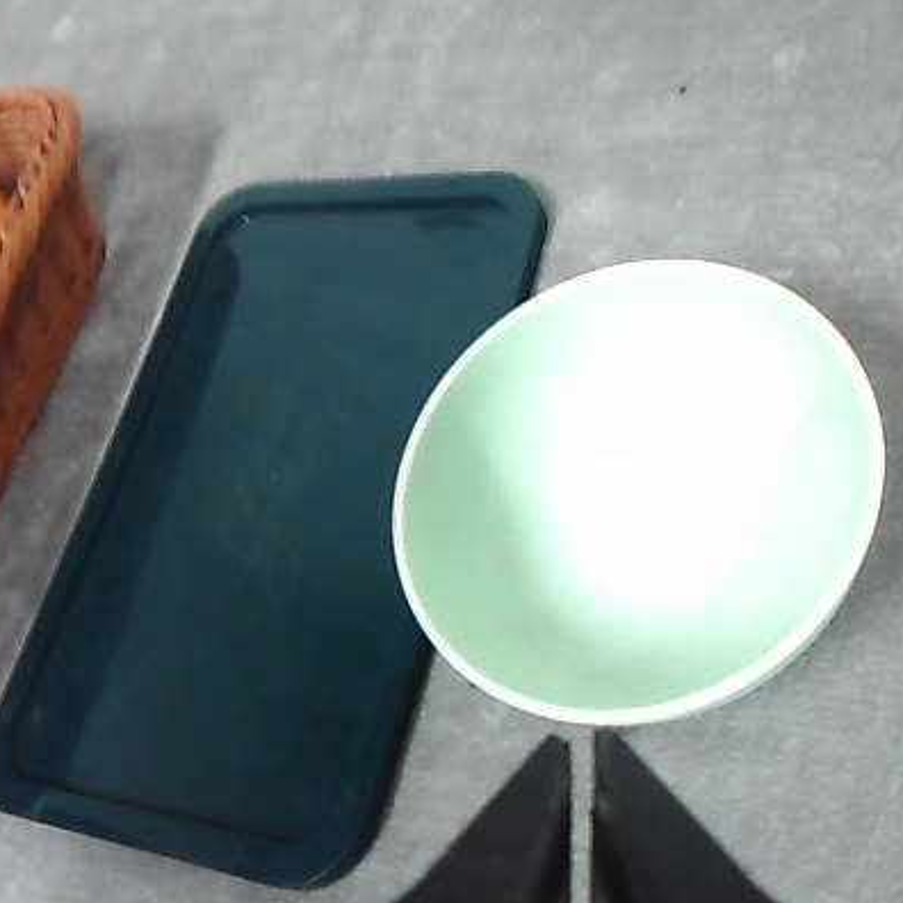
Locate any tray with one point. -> (265, 511)
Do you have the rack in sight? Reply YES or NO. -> NO.
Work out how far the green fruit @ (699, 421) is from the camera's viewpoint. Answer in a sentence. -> I don't see the green fruit anywhere in the frame.
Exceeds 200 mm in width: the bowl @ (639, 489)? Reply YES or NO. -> NO.
